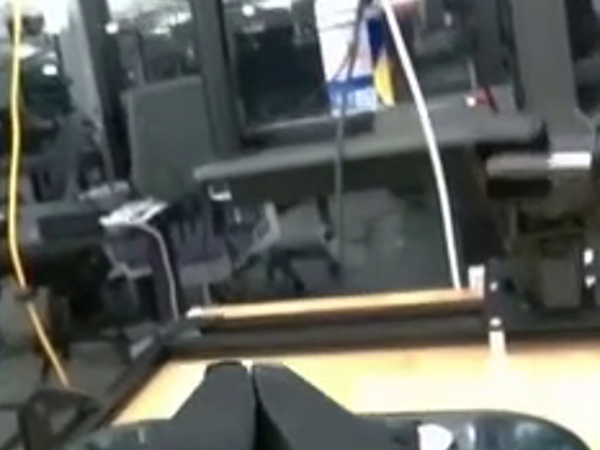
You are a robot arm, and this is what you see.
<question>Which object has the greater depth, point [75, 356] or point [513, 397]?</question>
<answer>point [75, 356]</answer>
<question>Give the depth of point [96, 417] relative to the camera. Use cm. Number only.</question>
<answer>66</answer>
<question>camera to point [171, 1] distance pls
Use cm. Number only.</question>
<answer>371</answer>
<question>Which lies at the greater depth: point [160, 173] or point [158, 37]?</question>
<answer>point [158, 37]</answer>
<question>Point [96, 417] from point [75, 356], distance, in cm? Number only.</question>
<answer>298</answer>
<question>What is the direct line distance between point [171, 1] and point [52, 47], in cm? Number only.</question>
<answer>59</answer>
